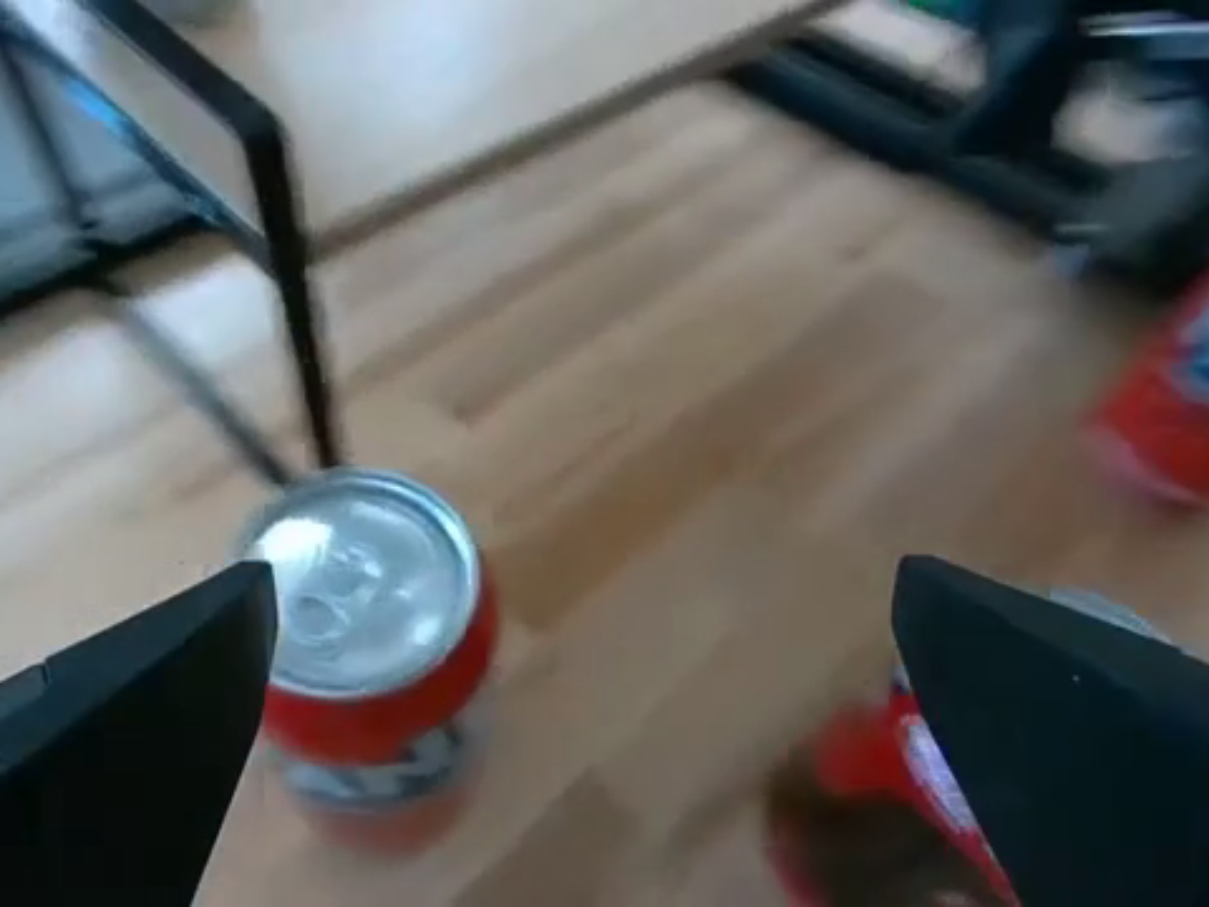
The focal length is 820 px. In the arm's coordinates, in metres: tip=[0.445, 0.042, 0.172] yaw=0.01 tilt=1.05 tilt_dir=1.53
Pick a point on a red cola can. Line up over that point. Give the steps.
Red cola can: at (363, 540)
Spot straight below the gripper: (499, 900)
Offset right in the picture: about -0.038 m
Offset up in the picture: about 0.045 m
Picture right, in the arm's axes = (cos(yaw), sin(yaw)) = (cos(0.01), sin(0.01)) = (1.000, 0.010)
Picture up, in the arm's axes = (-sin(yaw), cos(yaw)) = (-0.010, 1.000)
Move = offset right * picture right + offset up * picture up = -0.038 * (1.000, 0.010) + 0.045 * (-0.010, 1.000) = (-0.038, 0.045) m
Target = tip + move = (0.445, 0.042) + (-0.038, 0.045) = (0.407, 0.087) m
Length of the move = sqrt((-0.038)^2 + 0.045^2) = 0.059 m
Lined up before the move (within 0.02 m)? 0.059 >= 0.02, so no
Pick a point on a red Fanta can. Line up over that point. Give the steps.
Red Fanta can: at (1202, 416)
Spot straight below the gripper: (499, 900)
Offset right in the picture: about 0.265 m
Offset up in the picture: about 0.154 m
Picture right, in the arm's axes = (cos(yaw), sin(yaw)) = (cos(0.01), sin(0.01)) = (1.000, 0.010)
Picture up, in the arm's axes = (-sin(yaw), cos(yaw)) = (-0.010, 1.000)
Move = offset right * picture right + offset up * picture up = 0.265 * (1.000, 0.010) + 0.154 * (-0.010, 1.000) = (0.263, 0.157) m
Target = tip + move = (0.445, 0.042) + (0.263, 0.157) = (0.708, 0.199) m
Length of the move = sqrt(0.263^2 + 0.157^2) = 0.306 m
Lined up before the move (within 0.02 m)? 0.306 >= 0.02, so no
